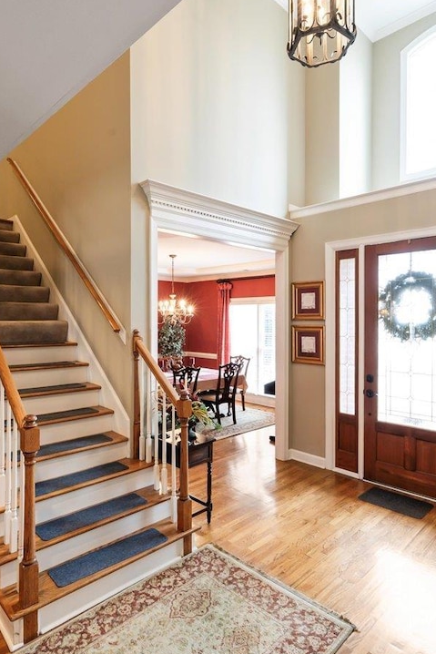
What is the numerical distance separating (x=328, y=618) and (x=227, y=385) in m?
4.30

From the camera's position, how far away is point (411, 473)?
12.6 ft

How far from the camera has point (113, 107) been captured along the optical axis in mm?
3414

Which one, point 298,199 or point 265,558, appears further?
point 298,199

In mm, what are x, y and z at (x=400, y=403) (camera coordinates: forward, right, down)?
(3936, 1754, 734)

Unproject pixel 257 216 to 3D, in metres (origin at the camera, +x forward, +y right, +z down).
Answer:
(4.21, 0.40, -1.14)

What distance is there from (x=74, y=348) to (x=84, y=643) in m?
2.36

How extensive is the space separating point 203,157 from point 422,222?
6.93ft

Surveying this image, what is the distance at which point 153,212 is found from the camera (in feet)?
11.0

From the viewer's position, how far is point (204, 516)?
3.40 m

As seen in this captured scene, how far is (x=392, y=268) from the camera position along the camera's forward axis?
13.1 feet

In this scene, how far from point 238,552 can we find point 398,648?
1.11m

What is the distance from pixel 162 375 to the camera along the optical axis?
2.90 meters

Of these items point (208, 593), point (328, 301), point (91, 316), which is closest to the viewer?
point (208, 593)

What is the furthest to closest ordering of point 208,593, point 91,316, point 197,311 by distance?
point 197,311 → point 91,316 → point 208,593

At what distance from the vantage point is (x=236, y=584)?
2488 mm

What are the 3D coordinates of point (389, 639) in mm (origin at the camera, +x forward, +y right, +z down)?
(2105, 887, 1624)

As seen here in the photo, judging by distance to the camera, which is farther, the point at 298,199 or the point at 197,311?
the point at 197,311

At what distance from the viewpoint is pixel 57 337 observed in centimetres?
387

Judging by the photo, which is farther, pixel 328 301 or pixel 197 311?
pixel 197 311

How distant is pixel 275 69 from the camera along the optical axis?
4.56 metres

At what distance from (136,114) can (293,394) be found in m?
3.33

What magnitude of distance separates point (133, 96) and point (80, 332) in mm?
2090
